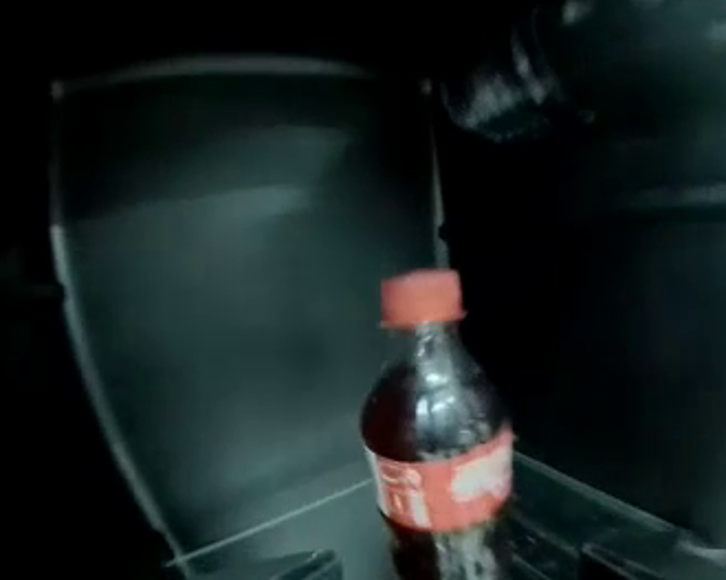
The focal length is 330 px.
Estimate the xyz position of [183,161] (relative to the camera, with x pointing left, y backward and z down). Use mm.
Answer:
(266, -500, -196)

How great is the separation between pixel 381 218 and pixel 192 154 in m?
0.321

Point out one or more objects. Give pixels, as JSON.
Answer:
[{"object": "cola bottle", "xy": [438, 444]}]

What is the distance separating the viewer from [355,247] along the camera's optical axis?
610 mm

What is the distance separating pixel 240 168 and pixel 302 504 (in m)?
0.598

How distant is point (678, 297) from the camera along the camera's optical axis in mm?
274

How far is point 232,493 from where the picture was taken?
52.6cm

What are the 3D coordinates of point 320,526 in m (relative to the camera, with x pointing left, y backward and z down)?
(0.101, -0.515, 0.417)

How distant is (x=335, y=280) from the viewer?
0.598 meters

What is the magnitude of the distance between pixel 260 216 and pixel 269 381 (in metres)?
0.263

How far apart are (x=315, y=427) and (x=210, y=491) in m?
0.222

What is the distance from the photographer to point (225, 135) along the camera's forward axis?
0.522 m

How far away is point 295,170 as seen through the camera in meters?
0.567

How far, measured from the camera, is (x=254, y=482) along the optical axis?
54.0 cm

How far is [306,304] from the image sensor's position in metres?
0.581
